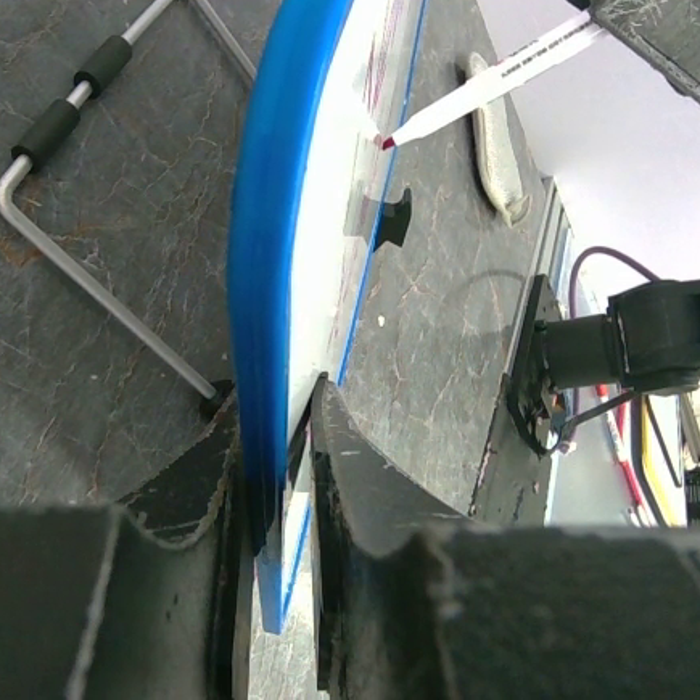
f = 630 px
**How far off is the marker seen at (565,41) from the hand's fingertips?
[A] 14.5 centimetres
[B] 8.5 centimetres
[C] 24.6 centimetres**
A

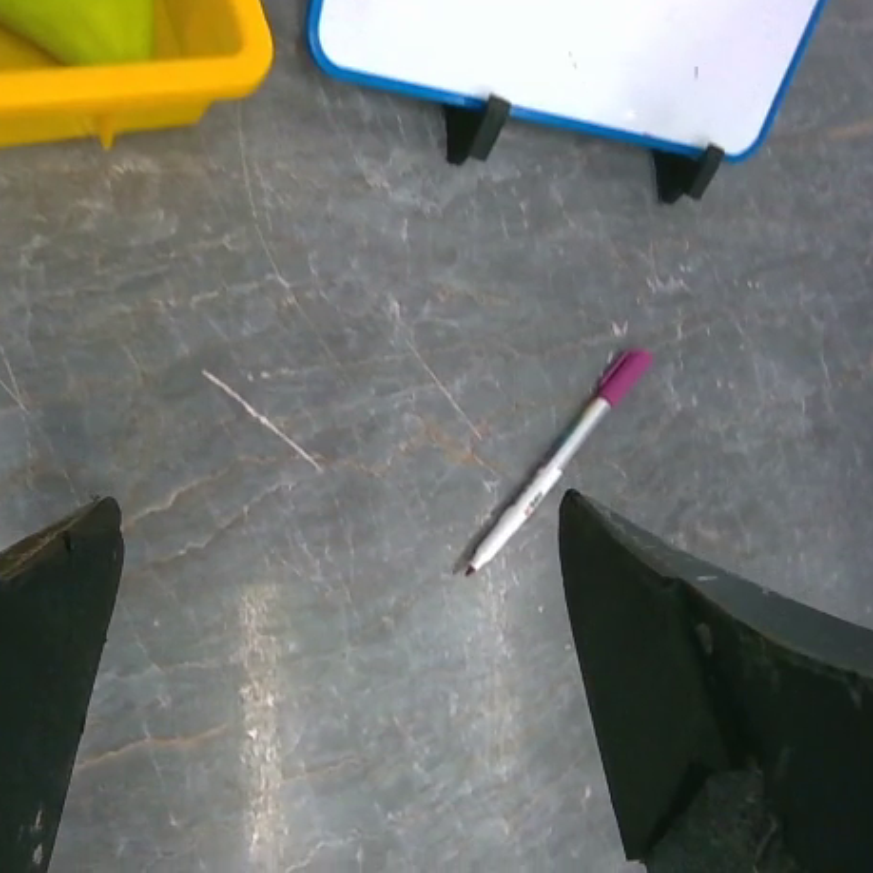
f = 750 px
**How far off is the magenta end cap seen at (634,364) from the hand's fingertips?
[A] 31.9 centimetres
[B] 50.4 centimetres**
A

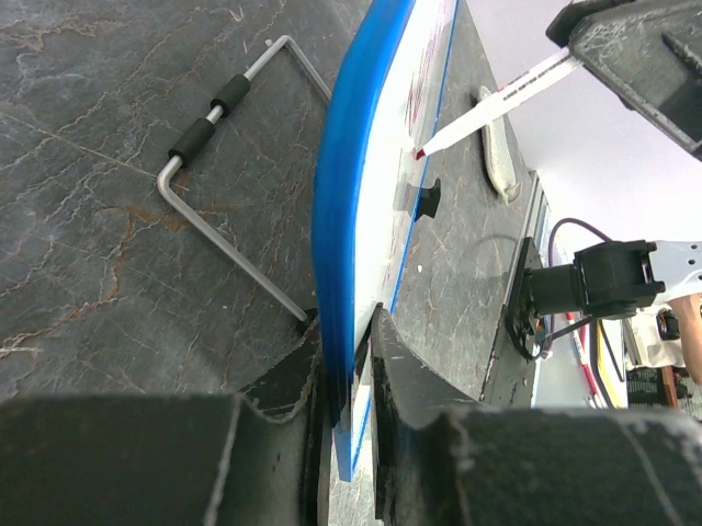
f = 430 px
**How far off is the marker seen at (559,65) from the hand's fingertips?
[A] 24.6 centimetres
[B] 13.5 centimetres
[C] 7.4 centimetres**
B

